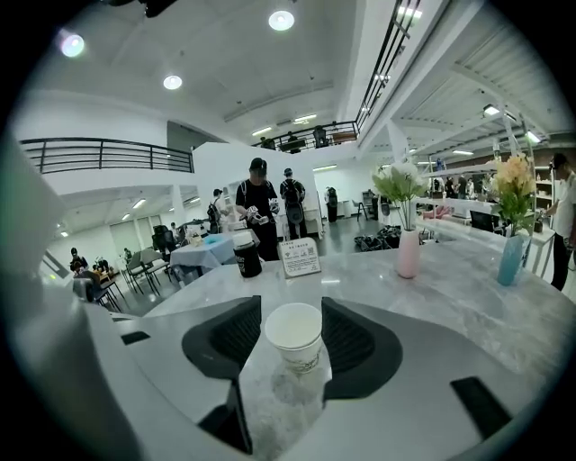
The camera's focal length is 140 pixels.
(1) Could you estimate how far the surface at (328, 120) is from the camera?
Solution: 14.6 feet
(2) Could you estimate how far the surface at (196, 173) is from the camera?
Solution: 12.2 feet
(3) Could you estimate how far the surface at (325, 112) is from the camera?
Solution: 14.3 feet
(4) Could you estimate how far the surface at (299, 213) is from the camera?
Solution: 9.6 feet
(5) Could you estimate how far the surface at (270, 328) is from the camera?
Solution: 0.5 feet
